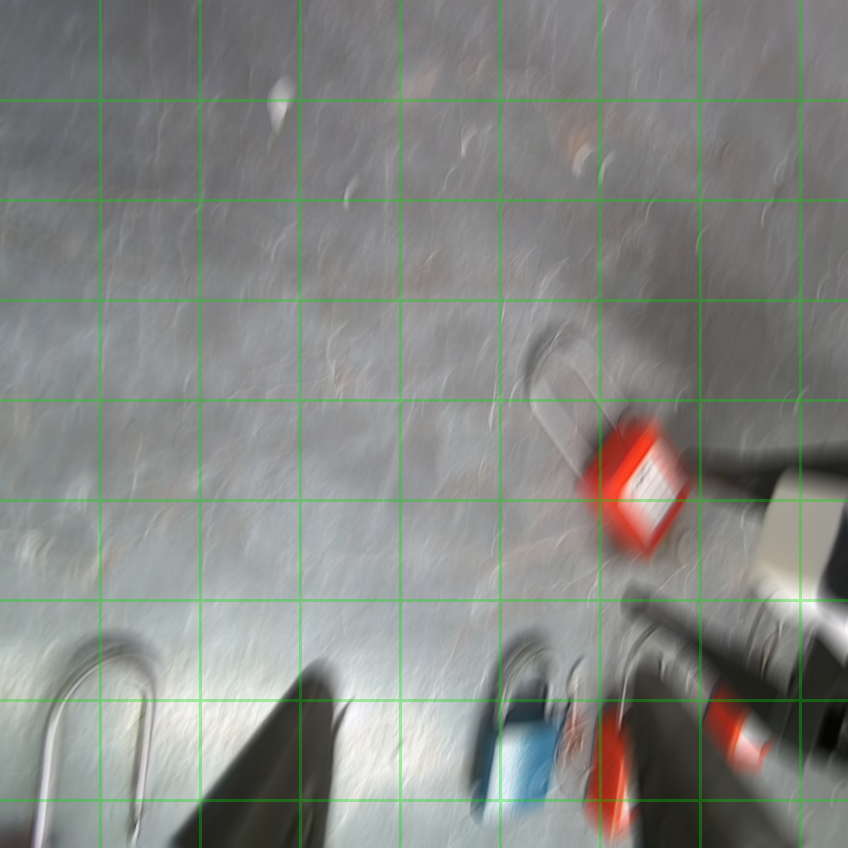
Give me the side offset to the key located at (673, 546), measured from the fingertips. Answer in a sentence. Centering the tool tip on the key located at (673, 546) calls for a sideways translation of 10.7 cm right.
